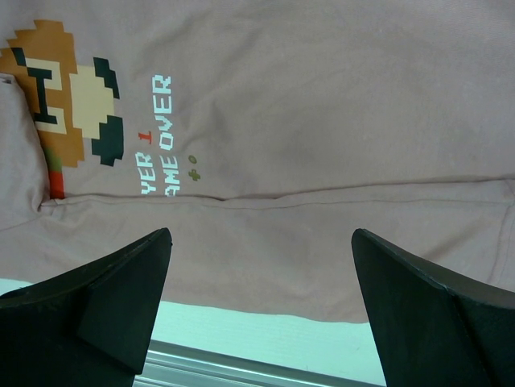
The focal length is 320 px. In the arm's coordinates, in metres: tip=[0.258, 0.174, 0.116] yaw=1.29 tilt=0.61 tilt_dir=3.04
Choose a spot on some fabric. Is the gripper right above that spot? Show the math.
Fabric: pixel (263, 129)
Spot straight below the gripper: (278, 184)
Offset right in the picture ≈ -0.012 m
Offset up in the picture ≈ 0.042 m
Picture right, in the arm's axes = (cos(yaw), sin(yaw)) = (cos(1.29), sin(1.29)) = (0.277, 0.961)
Picture up, in the arm's axes = (-sin(yaw), cos(yaw)) = (-0.961, 0.277)
Move = offset right × picture right + offset up × picture up = -0.012 × (0.277, 0.961) + 0.042 × (-0.961, 0.277) = (-0.044, 0.000) m
Goal = tip + move = (0.258, 0.174) + (-0.044, 0.000) = (0.214, 0.174) m
Distance to move = √((-0.044)² + 0.000²) = 0.044 m
Lined up (within 0.02 m)? 0.044 ≥ 0.02, so no
